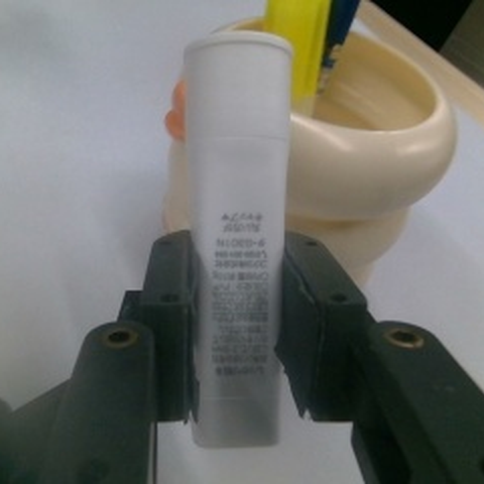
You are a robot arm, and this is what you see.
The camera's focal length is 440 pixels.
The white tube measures 0.7 in across.
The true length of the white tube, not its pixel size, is 3.0 in.
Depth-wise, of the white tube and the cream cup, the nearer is the white tube.
